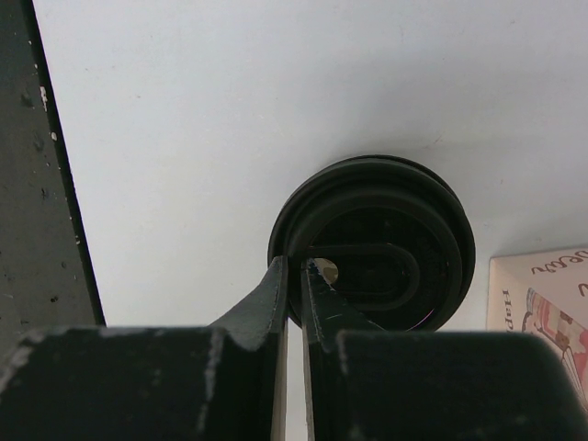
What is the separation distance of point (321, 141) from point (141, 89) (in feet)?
0.40

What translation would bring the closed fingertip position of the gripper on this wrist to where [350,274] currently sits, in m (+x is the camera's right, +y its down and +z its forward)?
(0.023, 0.005, 0.001)

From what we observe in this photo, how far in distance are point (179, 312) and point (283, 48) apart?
8.24 inches

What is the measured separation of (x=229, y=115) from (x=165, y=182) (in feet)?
0.22

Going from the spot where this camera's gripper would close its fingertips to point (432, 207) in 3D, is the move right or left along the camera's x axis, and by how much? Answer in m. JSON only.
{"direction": "right", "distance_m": 0.054}

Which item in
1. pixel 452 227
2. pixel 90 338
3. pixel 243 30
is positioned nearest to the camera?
pixel 90 338

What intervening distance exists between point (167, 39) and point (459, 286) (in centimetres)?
21.9

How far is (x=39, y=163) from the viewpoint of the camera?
0.25 meters

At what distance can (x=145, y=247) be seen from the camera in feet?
0.88

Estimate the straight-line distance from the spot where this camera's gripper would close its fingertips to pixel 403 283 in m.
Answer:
0.05

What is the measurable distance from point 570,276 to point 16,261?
38.6 centimetres

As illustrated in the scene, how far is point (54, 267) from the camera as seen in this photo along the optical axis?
273 mm

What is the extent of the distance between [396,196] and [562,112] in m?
0.17

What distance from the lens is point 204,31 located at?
22.2 cm

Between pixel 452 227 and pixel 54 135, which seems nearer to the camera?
pixel 452 227

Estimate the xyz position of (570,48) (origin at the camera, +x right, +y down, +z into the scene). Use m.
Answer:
(0.167, -0.107, 0.219)

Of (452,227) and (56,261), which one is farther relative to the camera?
(56,261)

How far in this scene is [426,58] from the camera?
0.732 feet

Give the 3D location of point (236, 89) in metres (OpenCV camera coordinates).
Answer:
(-0.040, -0.086, 0.232)

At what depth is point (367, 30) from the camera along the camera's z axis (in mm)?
220

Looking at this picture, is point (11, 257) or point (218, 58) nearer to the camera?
point (218, 58)

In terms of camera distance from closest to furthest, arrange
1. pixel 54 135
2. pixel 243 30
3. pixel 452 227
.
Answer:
pixel 452 227 → pixel 243 30 → pixel 54 135

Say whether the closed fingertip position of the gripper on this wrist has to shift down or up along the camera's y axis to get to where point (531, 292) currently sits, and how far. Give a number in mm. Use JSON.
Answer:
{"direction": "down", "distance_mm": 26}

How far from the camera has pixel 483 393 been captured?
0.03 m

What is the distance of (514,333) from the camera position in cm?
3.4

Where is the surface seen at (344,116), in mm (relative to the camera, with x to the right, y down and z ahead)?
(30, -70, 236)

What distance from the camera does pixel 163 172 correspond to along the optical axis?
0.25 metres
